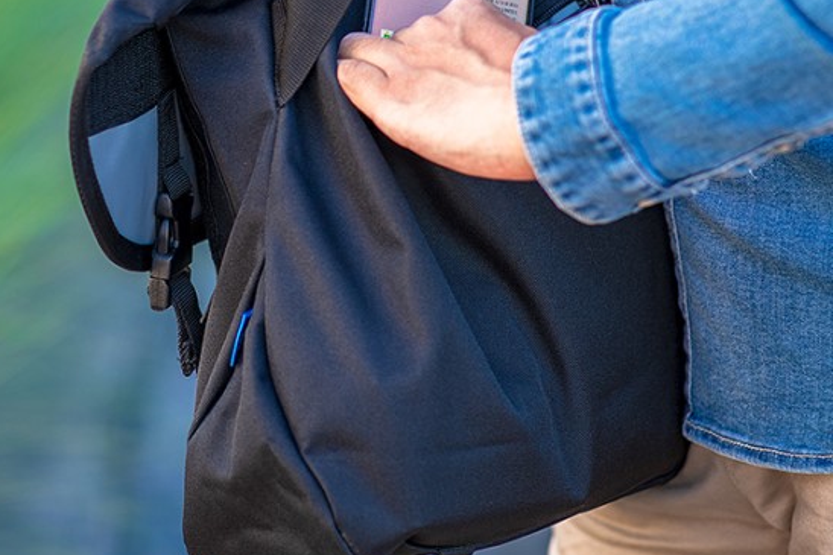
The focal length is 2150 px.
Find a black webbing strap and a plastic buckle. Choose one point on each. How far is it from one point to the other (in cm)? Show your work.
Black webbing strap: at (174, 241), depth ≈ 98.1 cm
Plastic buckle: at (169, 247), depth ≈ 97.9 cm
Difference across the image ≈ 0.3 cm
Depth difference = 98.1 − 97.9 = 0.2 cm
Straight-line distance = √(difference across the image² + depth difference²) = √(0.3² + 0.2²) = 0.4 cm
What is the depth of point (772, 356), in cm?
93.5
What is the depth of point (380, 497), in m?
0.88
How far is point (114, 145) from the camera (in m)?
0.95
